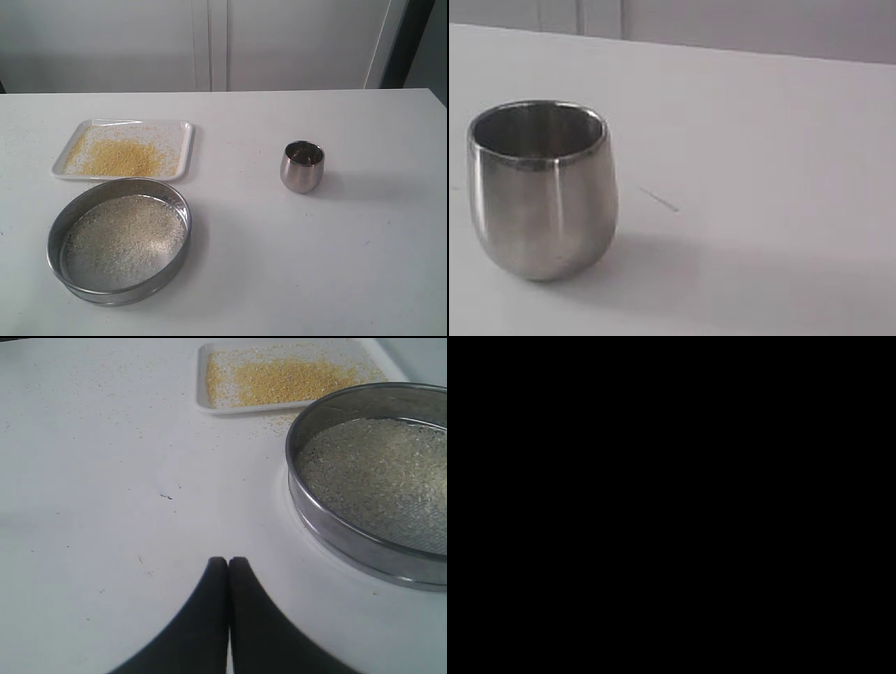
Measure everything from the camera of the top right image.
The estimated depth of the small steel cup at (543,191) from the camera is 37 centimeters.
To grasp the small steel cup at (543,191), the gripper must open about 7 centimeters.
